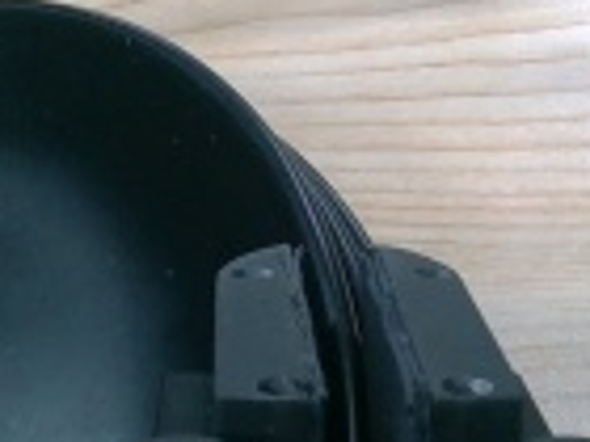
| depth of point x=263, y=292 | 92 mm |
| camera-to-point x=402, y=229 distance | 177 mm |
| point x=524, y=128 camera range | 184 mm |
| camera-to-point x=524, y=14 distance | 204 mm |
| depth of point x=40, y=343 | 163 mm |
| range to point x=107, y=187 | 167 mm |
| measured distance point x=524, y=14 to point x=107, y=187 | 100 mm |
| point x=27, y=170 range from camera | 178 mm |
